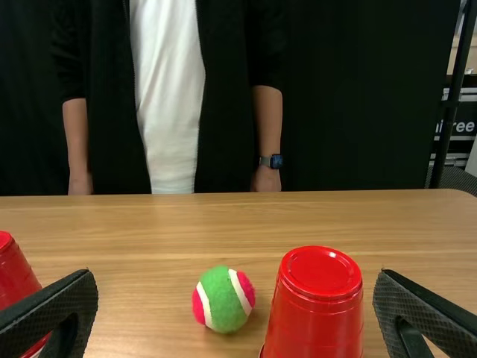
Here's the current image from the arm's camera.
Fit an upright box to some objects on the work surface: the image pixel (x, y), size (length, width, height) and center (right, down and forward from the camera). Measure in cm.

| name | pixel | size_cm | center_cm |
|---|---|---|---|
| green and pink ball | [223, 299] | [5.2, 5.1, 6.2] | [-1.5, 13.3, 29.6] |

